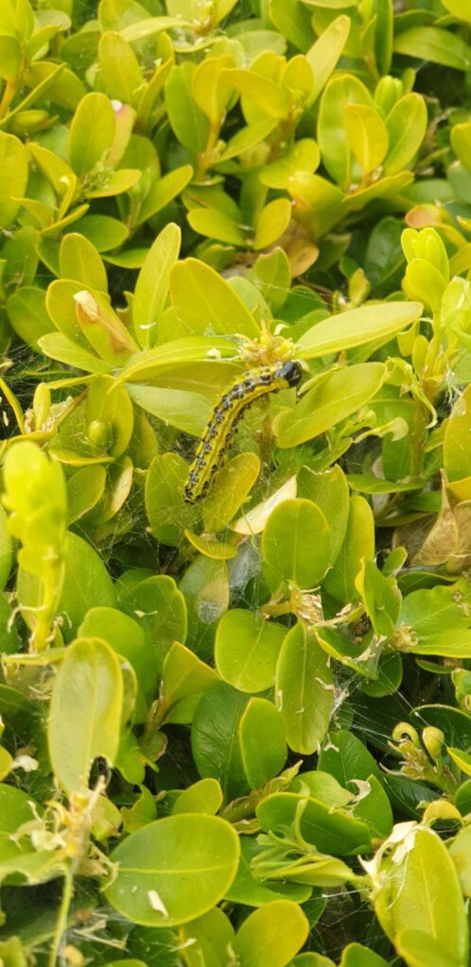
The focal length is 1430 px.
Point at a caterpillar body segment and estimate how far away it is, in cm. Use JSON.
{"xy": [231, 418], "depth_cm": 23.4}
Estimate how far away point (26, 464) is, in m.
0.179
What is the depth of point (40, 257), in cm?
27.7
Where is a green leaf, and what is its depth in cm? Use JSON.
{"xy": [85, 712], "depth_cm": 19.3}
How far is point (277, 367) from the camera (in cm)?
23.0
